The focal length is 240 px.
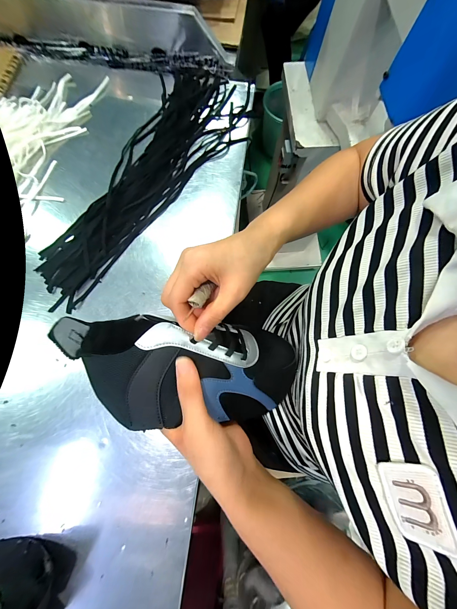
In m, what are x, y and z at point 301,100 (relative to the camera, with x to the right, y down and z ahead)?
(0.198, -0.552, 0.637)

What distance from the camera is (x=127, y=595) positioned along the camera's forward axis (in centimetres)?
30.0

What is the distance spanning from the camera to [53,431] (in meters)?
0.343

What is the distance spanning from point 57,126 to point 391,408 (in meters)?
0.655

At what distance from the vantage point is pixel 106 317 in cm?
37.3

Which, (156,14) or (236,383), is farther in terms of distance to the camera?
(156,14)

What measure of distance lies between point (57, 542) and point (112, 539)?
0.068m

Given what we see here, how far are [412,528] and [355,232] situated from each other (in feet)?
0.712

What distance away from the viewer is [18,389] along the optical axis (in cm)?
35.3

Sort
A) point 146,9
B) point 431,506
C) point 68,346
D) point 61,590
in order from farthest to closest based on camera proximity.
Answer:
point 146,9 → point 61,590 → point 68,346 → point 431,506

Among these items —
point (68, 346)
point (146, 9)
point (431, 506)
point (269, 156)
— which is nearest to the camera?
point (431, 506)

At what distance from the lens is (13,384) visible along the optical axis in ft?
1.162

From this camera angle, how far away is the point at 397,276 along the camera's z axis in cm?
17.1

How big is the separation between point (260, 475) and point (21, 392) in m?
0.363

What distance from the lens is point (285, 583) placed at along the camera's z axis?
20.8cm

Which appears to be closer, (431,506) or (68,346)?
(431,506)

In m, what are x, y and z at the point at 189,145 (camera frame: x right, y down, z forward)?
(-0.072, -0.296, 0.438)

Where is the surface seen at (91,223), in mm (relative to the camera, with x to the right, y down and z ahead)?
(-229, -135, 393)

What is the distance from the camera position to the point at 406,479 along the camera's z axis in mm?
140

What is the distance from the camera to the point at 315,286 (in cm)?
23.2

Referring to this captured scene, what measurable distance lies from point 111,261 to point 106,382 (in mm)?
242

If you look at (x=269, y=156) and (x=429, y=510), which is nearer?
(x=429, y=510)

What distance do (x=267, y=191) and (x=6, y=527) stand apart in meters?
1.392
